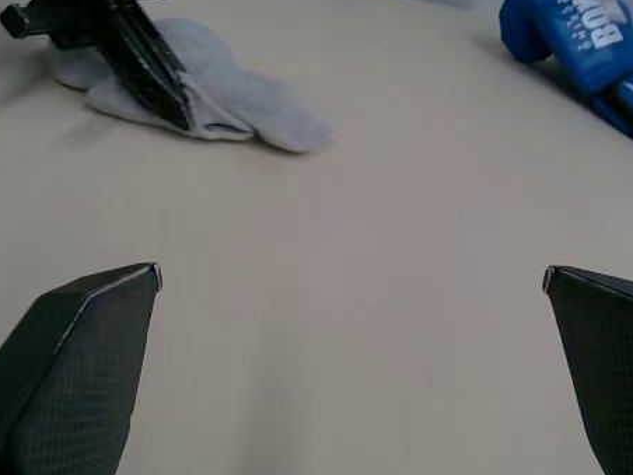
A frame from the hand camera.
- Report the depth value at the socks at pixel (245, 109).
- about 357 millimetres
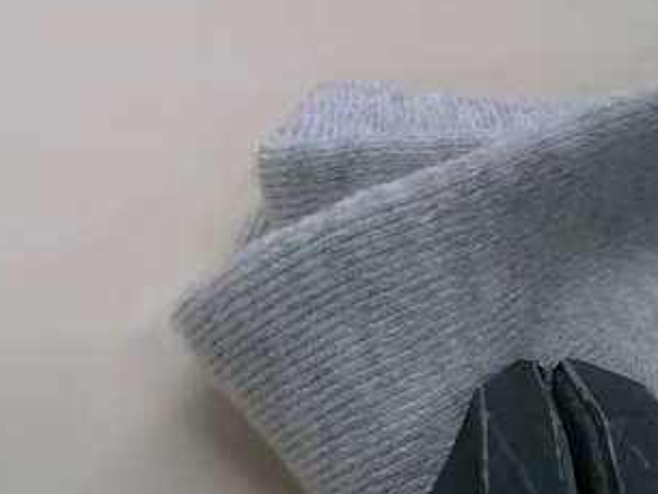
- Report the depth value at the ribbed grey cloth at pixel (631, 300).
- about 111 millimetres
